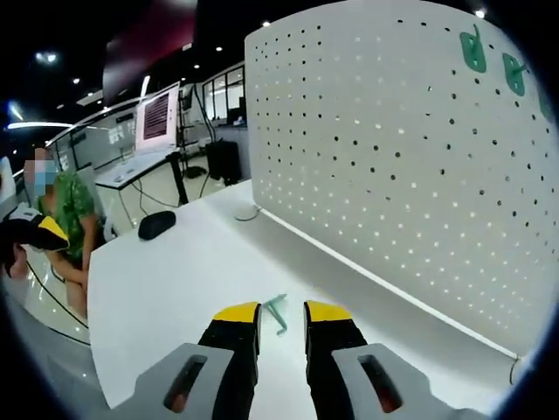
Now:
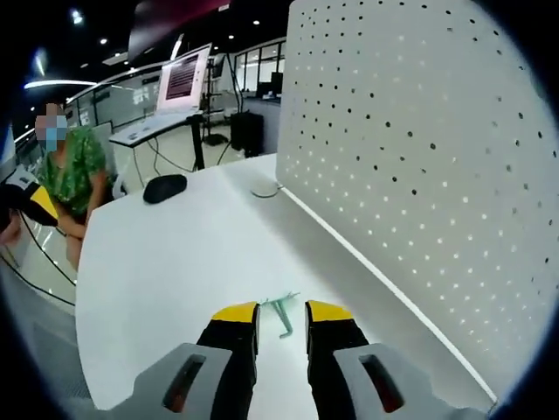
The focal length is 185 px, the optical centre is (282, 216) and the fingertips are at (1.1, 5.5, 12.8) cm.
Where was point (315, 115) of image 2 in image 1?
[279, 141]
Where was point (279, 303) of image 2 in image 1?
[273, 307]
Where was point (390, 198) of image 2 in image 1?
[368, 207]
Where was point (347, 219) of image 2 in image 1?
[331, 231]
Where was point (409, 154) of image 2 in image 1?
[377, 165]
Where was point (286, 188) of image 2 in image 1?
[265, 209]
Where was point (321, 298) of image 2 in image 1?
[319, 300]
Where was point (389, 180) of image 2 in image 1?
[364, 192]
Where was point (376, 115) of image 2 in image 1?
[342, 135]
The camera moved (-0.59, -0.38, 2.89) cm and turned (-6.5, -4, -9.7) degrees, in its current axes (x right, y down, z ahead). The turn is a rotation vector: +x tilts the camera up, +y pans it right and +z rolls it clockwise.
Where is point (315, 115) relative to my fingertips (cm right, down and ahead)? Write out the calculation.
Match in image 1: (279, 141)
Lens distortion: too large to triangulate
Depth by eye ≈ 22.3 cm
Right of the camera ≈ 4.6 cm
Down from the camera ≈ -13.8 cm
Offset = (right, down, depth) − fingertips = (4.6, -13.8, 22.3) − (1.1, 5.5, 12.8) = (3.5, -19.3, 9.5) cm
Between the fingers? no
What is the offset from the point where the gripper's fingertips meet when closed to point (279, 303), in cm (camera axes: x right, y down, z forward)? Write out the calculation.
Match in image 1: (273, 307)
Lens distortion: too large to triangulate
Depth by eye ≈ 17.9 cm
Right of the camera ≈ -0.4 cm
Down from the camera ≈ 9.1 cm
Offset = (right, down, depth) − fingertips = (-0.4, 9.1, 17.9) − (1.1, 5.5, 12.8) = (-1.5, 3.6, 5.1) cm
Between the fingers? no
